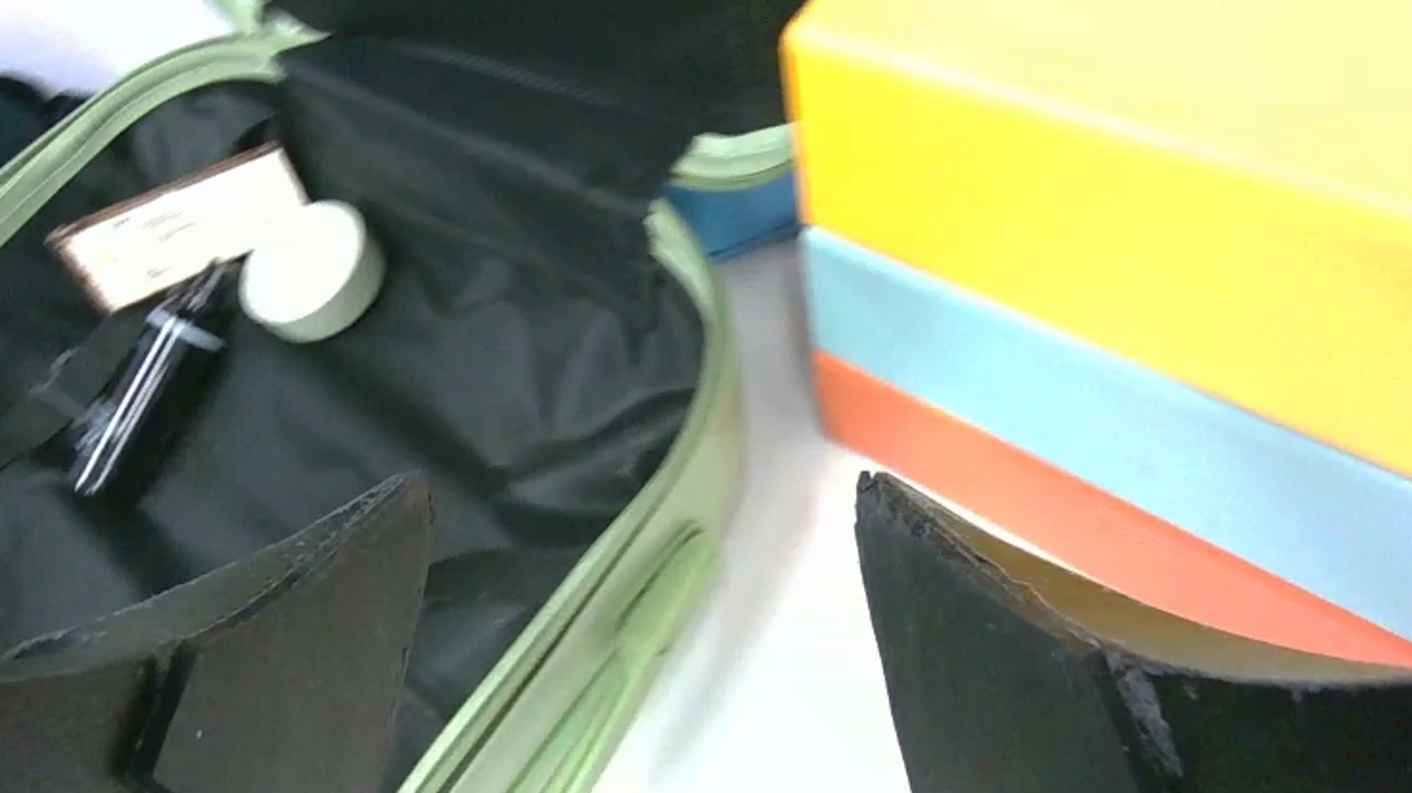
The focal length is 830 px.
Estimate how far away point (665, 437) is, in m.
0.364
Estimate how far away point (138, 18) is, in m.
0.584
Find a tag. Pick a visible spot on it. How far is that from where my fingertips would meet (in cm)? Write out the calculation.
Where the fingertips would meet: at (640, 489), depth ≈ 15.0 cm
Tag: at (136, 248), depth ≈ 46.3 cm
Ahead = object depth − fingertip depth = 46.3 − 15.0 = 31.3 cm
Right of the fingertips ≈ -28.7 cm
Down from the fingertips ≈ -10.0 cm
Total distance = √(ahead² + right² + down²) = √(31.3² + (-28.7)² + (-10.0)²) = 43.6 cm
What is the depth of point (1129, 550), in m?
0.289
